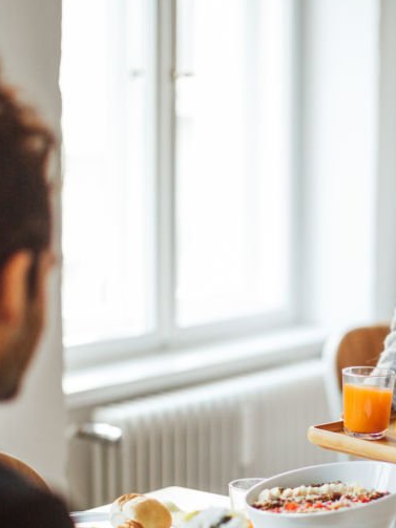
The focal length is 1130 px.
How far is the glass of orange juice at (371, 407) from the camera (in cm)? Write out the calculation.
Edges: (368, 366), (368, 439)
True size ~ 9.7 cm
Apparent size = 439 - 366 = 73 px
Distance from the camera = focal length * true size / apparent size = 1130 * 9.7 / 73 = 150.2 cm
